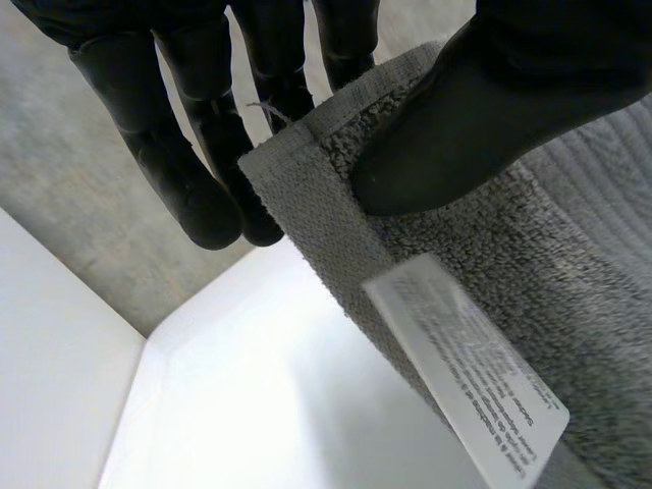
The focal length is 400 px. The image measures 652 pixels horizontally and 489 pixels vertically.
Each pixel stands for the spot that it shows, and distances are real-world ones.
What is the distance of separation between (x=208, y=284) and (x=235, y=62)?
0.33m

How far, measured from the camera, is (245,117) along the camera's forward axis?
1.901 ft

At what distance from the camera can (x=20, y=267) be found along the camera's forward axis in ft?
1.59

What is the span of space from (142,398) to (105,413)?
38 mm

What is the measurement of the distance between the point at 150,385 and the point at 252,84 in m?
0.42

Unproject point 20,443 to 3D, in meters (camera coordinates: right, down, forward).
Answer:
(-0.251, 0.161, 0.325)

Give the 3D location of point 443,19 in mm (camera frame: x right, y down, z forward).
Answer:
(181, -354, 615)

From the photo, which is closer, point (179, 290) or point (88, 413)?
point (88, 413)

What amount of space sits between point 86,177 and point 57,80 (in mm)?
126

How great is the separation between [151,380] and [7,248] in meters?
0.24

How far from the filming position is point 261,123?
58.8cm

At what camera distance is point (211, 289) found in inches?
23.14

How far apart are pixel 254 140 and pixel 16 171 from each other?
318 millimetres

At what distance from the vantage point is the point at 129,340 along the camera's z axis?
57.0 centimetres

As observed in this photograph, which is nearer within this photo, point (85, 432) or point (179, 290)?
point (85, 432)

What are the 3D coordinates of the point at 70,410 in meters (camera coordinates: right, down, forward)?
(-0.254, 0.161, 0.393)

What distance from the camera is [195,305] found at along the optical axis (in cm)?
57.7

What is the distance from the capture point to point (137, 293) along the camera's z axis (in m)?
0.61

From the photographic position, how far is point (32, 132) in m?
0.52

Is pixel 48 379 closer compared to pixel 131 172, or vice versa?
pixel 48 379

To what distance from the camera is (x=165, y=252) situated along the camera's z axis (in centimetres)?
60.5
